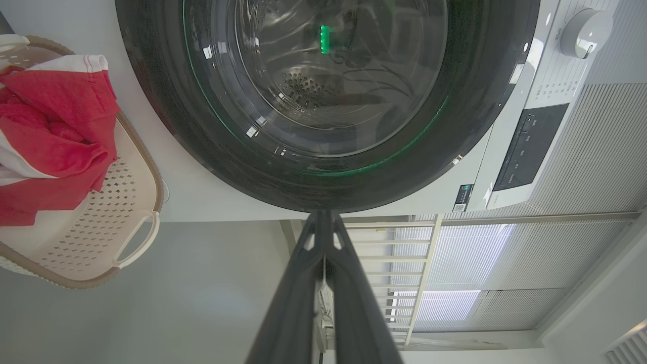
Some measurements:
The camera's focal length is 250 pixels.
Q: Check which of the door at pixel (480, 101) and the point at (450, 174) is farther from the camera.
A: The point at (450, 174).
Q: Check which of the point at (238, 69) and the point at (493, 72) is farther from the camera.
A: The point at (238, 69).
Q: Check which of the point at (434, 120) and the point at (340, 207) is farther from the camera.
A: The point at (340, 207).
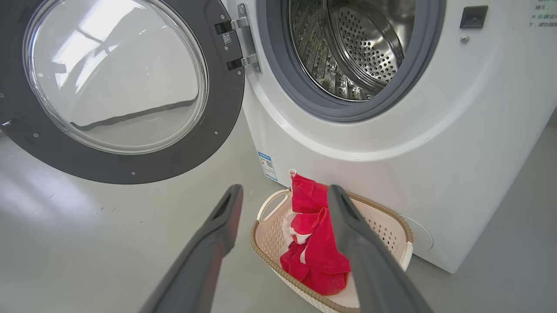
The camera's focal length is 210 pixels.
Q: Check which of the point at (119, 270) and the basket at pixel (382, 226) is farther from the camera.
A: The point at (119, 270).
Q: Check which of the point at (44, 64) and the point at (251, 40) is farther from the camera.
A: The point at (251, 40).
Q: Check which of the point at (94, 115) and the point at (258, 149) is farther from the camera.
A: The point at (258, 149).
